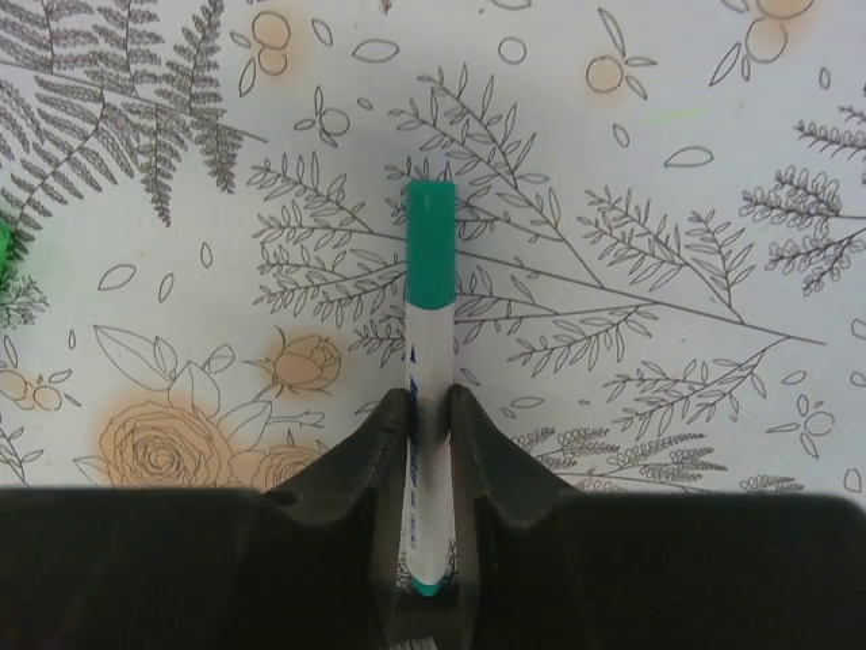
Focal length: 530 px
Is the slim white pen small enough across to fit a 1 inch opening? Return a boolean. True
